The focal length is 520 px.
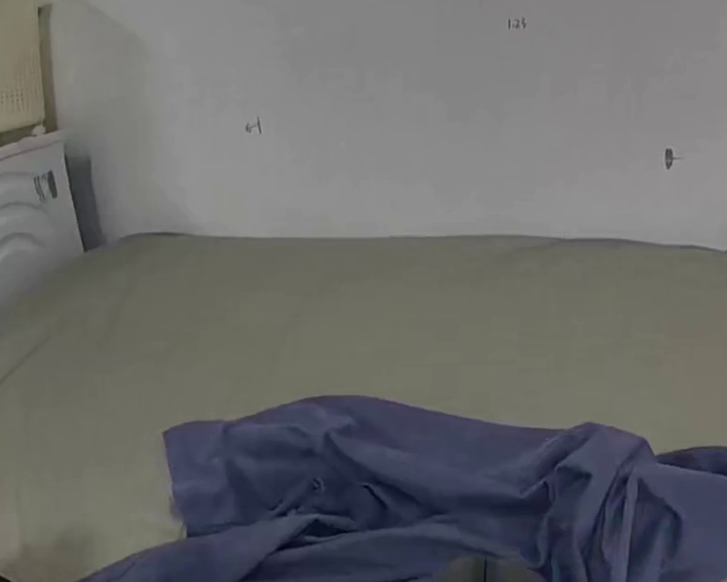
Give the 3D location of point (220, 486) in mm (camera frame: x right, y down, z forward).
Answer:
(-125, 158, 406)

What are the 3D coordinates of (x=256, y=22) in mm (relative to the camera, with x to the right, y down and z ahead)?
(-288, -648, 1163)

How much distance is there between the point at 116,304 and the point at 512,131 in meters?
0.87

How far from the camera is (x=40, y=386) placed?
0.64 metres

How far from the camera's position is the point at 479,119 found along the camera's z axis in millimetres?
1075

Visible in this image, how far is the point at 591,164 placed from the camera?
1023 millimetres

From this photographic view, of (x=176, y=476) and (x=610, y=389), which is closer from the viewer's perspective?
(x=176, y=476)

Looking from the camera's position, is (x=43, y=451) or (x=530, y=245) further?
(x=530, y=245)

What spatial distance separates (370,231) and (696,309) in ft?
2.58

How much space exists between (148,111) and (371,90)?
659 millimetres

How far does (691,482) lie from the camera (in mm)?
273

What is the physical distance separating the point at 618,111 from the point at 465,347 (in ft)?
2.31

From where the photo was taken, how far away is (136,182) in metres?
1.45

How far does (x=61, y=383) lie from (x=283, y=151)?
2.601 ft

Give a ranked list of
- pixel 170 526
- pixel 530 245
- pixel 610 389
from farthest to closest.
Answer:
pixel 530 245 > pixel 610 389 > pixel 170 526

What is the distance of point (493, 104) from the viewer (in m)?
1.05

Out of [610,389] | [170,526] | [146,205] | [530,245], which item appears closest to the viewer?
[170,526]

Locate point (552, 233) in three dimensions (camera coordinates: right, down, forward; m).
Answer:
(0.419, -0.136, 1.105)

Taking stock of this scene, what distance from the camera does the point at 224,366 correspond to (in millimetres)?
635

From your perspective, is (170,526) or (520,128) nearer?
(170,526)

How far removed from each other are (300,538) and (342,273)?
63.6cm

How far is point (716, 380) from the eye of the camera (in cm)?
46.8

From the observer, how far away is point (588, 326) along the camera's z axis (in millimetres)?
626
